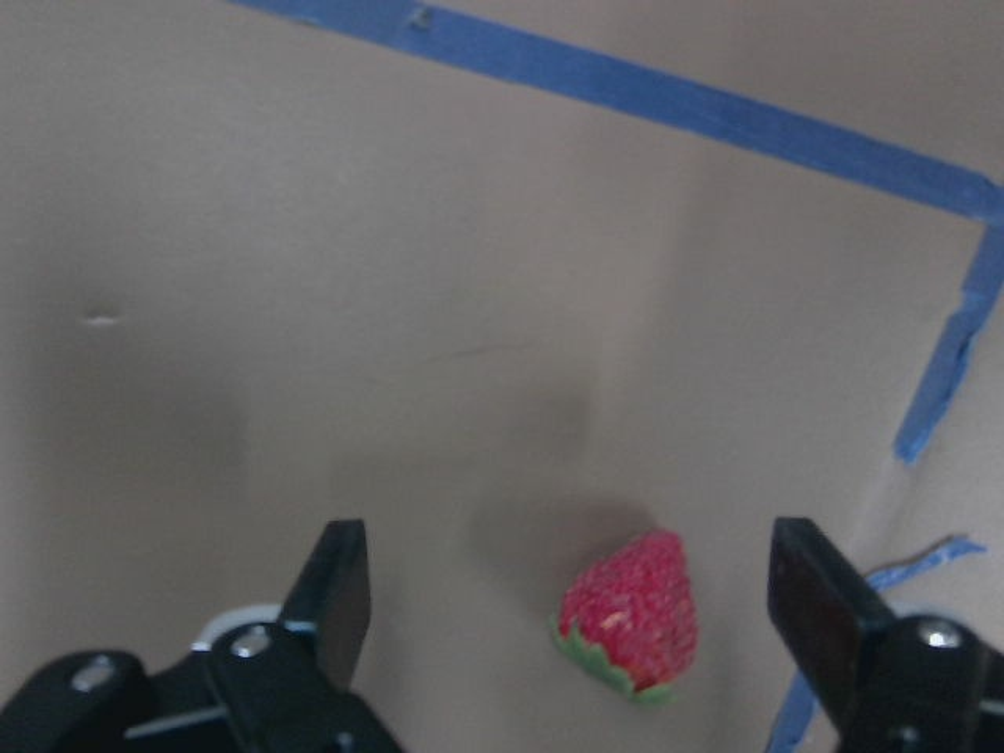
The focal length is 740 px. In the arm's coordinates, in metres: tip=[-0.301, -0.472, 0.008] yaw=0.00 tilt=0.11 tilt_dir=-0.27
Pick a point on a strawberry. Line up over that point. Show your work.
Strawberry: pixel (625, 623)
Spot straight below the gripper: (555, 517)
Offset right in the picture ≈ 0.011 m
Offset up in the picture ≈ -0.013 m
Picture right, in the arm's axes = (cos(yaw), sin(yaw)) = (cos(0.00), sin(0.00)) = (1.000, 0.000)
Picture up, in the arm's axes = (-sin(yaw), cos(yaw)) = (0.000, 1.000)
Move = offset right * picture right + offset up * picture up = 0.011 * (1.000, 0.000) + (-0.013) * (0.000, 1.000) = (0.011, -0.013) m
Target = tip + move = (-0.301, -0.472) + (0.011, -0.013) = (-0.290, -0.485) m
Length of the move = sqrt(0.011^2 + (-0.013)^2) = 0.017 m
Lined up before moving (within 0.02 m)? 0.017 < 0.02, so yes
